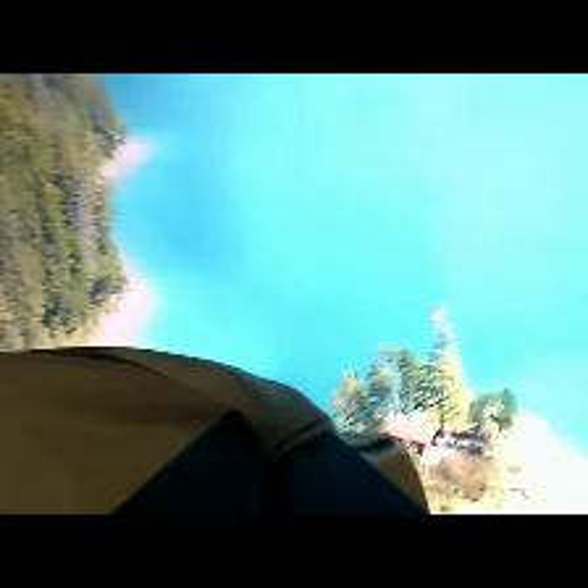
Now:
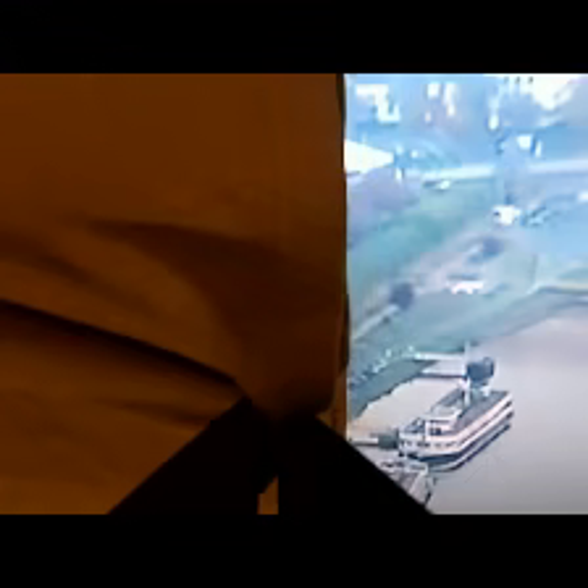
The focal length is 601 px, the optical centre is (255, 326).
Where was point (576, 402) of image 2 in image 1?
out of view
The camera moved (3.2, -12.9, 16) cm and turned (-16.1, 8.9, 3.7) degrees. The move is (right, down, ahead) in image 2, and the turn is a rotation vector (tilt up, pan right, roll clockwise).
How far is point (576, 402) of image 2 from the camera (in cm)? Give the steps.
Same point in image 1: out of view, so can't triangulate
Estimated depth ≈ 22.9 cm
